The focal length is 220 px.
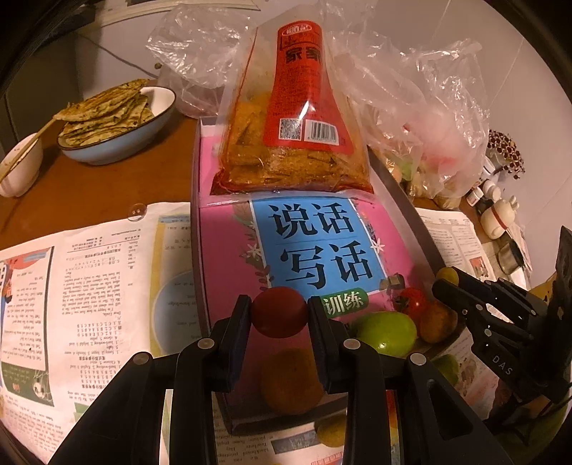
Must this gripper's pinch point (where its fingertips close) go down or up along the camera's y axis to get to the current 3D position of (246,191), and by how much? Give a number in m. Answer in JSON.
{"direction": "up", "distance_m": 0.086}

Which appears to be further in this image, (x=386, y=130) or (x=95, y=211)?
(x=386, y=130)

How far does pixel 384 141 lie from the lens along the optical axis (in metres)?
0.243

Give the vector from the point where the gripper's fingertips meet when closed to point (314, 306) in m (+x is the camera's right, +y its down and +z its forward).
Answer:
(0.016, -0.005, -0.027)

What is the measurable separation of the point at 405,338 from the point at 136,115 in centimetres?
37.1

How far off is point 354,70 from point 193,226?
23.1 cm

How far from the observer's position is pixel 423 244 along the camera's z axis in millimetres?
208

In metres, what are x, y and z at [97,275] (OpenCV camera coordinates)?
(-0.158, 0.026, 0.139)

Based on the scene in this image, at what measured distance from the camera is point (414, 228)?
21.9 cm

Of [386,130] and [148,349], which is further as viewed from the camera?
[386,130]

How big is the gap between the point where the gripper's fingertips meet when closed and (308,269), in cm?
5.5

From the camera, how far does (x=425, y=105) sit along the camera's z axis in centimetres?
18.7

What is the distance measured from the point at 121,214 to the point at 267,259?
0.152 m

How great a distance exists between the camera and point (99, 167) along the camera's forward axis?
19.7 centimetres

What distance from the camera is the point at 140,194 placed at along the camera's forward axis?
0.630 ft

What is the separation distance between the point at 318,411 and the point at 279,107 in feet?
0.787

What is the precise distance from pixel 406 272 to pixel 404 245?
0.117 feet

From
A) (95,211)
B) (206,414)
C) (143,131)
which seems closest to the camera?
(206,414)

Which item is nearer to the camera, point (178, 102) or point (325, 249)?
point (325, 249)

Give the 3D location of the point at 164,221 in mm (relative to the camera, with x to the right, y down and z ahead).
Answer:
(-107, -21, 183)

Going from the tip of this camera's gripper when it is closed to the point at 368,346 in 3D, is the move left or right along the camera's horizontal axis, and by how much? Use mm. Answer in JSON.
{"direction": "right", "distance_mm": 33}

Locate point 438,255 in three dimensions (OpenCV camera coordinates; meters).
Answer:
(0.165, 0.012, 0.189)

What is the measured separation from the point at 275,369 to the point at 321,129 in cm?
19.4

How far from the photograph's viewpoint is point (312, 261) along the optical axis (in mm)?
185

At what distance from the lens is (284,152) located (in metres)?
0.188

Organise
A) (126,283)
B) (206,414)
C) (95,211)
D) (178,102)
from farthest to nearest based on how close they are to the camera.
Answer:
(178,102) > (95,211) > (126,283) > (206,414)

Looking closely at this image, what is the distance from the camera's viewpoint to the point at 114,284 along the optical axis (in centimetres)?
14.1
